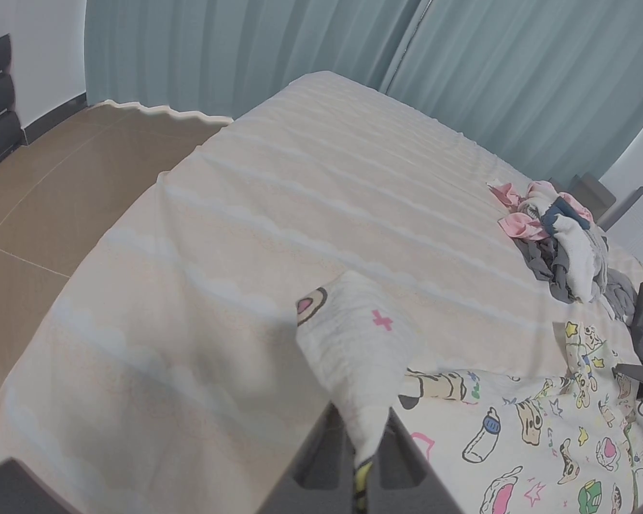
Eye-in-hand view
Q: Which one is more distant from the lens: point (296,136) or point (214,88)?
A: point (214,88)
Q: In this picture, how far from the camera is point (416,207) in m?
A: 0.342 meters
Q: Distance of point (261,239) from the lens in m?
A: 0.223 meters
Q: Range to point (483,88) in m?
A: 0.936 meters
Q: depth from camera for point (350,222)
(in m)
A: 0.273 meters
